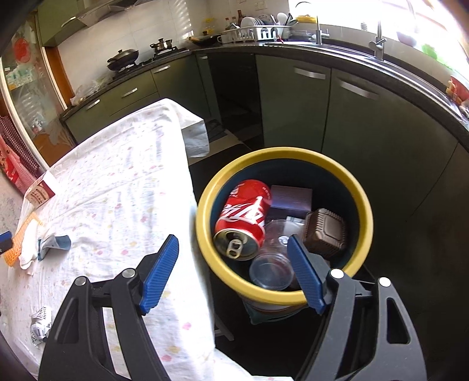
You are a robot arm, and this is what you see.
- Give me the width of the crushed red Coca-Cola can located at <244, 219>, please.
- 5.4 cm
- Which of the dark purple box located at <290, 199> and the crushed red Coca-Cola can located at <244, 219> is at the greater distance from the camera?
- The dark purple box
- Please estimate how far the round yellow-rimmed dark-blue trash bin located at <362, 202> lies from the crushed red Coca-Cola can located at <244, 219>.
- 16.0 cm
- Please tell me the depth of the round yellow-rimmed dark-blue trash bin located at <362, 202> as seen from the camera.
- 19.5 cm
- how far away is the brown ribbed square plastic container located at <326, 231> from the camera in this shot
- 20.8 cm
